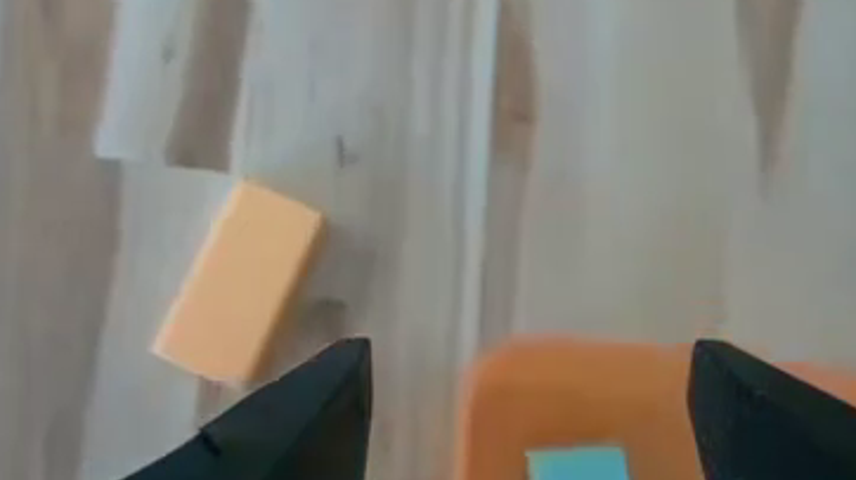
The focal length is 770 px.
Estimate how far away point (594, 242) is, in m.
0.274
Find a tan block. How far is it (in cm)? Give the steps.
Pixel: (240, 287)
Endpoints: (198, 374), (285, 200)
Size in the image = sqrt((285 - 198)**2 + (374 - 200)**2) = 195 px
Physical size ~ 6.0 cm
Depth = focal length * physical size / size in the image = 770 * 6.0 / 195 = 23.7 cm
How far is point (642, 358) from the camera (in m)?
0.268
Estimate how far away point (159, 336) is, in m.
0.233
